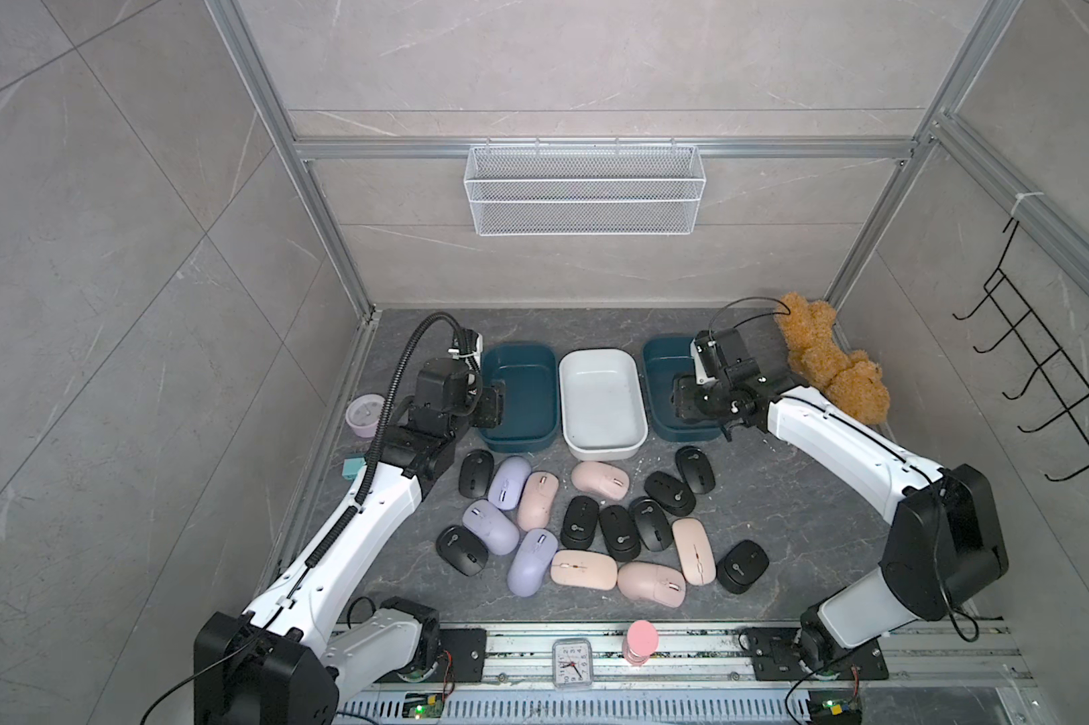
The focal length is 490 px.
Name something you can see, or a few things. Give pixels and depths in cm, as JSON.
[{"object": "black mouse", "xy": [581, 515], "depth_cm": 87.1}, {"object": "black mouse", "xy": [467, 554], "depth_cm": 82.7}, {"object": "black mouse", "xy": [476, 472], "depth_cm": 92.2}, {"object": "black mouse", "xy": [741, 563], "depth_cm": 81.7}, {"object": "black mouse", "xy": [668, 495], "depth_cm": 89.9}]
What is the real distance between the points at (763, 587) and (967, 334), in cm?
56.8
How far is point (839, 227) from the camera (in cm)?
110.3
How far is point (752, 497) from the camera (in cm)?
92.2
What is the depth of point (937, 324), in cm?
95.9
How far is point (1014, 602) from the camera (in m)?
0.751
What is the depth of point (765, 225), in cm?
108.8
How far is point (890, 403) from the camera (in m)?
0.981
